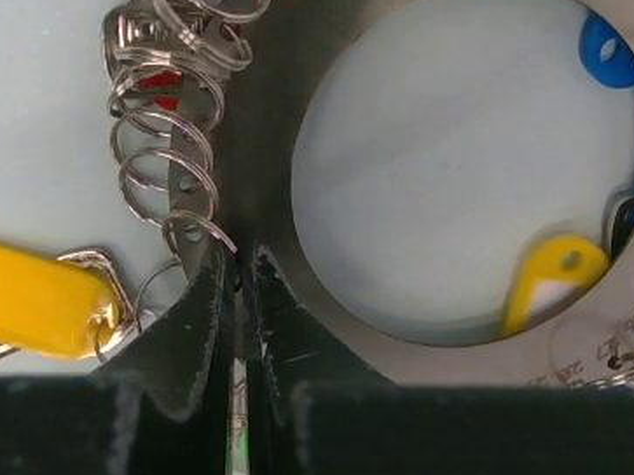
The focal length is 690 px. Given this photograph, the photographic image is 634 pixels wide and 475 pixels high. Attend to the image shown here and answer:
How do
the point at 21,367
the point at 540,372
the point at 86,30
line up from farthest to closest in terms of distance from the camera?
the point at 540,372, the point at 21,367, the point at 86,30

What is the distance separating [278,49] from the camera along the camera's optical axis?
140 millimetres

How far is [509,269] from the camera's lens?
7.01 inches

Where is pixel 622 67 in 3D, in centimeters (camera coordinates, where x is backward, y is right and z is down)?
(-16.4, 7.1, -4.0)

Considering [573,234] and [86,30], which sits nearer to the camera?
[86,30]

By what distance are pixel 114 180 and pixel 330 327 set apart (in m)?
0.061

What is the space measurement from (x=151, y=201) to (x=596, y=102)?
0.107m

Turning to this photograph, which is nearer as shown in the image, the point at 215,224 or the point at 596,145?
the point at 215,224

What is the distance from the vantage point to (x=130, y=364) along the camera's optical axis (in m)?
0.084

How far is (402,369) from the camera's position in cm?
17.3

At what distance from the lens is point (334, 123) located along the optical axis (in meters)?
0.154

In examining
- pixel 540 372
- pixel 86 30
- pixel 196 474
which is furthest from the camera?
pixel 540 372

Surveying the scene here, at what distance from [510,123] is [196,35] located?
3.06 inches

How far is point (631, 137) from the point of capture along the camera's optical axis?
0.172m

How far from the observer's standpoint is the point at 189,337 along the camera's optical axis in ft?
0.301

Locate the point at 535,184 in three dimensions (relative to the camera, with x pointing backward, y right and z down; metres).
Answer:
(-0.171, 0.053, -0.013)

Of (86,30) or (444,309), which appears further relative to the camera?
(444,309)

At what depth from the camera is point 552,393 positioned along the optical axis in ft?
0.119

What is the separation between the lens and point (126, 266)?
157mm

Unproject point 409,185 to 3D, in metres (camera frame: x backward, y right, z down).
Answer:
(-0.164, 0.021, -0.012)

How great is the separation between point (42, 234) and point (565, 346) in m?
0.130

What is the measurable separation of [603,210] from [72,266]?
13.0cm
